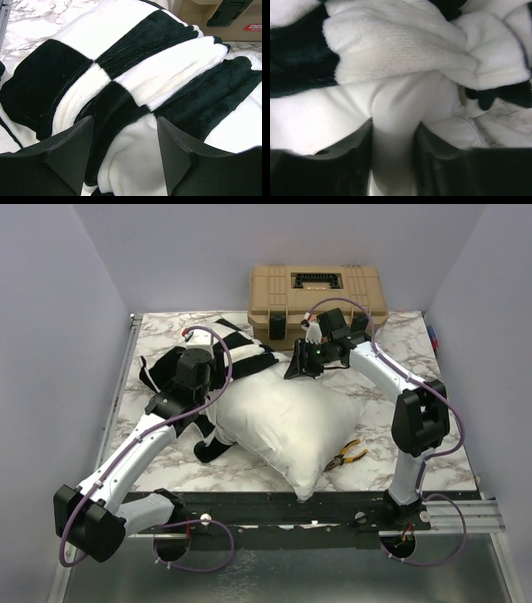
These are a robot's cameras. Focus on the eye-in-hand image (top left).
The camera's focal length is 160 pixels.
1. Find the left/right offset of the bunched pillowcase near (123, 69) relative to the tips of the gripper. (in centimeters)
0.5 cm left
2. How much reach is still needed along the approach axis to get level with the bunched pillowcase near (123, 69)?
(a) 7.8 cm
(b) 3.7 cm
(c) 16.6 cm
a
